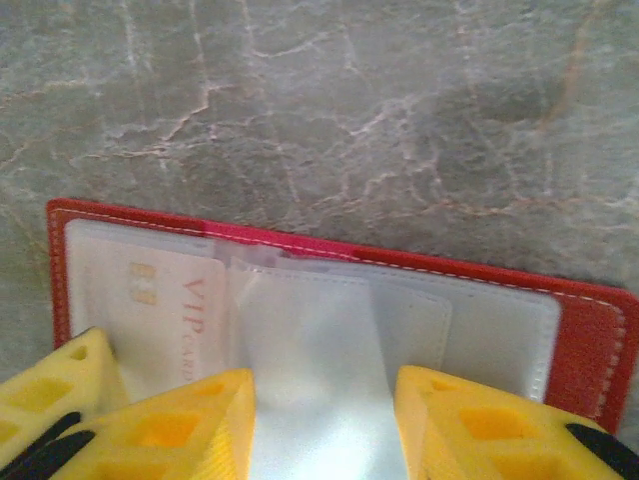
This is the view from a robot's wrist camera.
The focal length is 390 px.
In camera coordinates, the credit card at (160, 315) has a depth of 11.1 centimeters.
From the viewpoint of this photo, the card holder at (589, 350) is 8.0 centimeters away.
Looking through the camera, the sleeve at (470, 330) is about 8.8 centimeters away.
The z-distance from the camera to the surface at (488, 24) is 7.4 centimeters.
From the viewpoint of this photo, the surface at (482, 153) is 8.0 centimeters away.
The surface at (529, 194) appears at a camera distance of 7.8 centimeters.
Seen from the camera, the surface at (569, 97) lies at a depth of 7.2 centimeters.
